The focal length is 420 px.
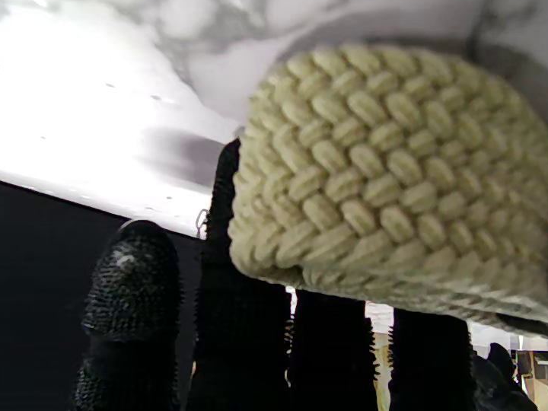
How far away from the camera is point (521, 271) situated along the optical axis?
0.199 feet

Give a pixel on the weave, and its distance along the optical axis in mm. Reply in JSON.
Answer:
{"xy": [388, 173], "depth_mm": 59}

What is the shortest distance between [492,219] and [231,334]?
2.09 inches

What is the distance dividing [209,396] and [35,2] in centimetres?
7.3

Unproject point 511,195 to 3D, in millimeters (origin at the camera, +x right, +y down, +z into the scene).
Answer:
(37, -2, 61)

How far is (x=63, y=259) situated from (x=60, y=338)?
28 millimetres

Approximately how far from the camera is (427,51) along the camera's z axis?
0.198 feet

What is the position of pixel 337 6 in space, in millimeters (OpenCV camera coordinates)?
(9, -29, 62)

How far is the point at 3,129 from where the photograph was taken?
0.113 m

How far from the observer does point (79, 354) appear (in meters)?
0.155

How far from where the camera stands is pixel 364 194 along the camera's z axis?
5.9 cm

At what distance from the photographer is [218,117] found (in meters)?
0.095

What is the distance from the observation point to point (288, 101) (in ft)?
0.216

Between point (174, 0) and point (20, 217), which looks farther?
point (20, 217)

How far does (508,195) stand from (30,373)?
0.510 ft

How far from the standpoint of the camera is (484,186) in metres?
0.059

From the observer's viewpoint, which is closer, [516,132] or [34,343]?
[516,132]

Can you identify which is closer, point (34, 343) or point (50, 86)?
point (50, 86)
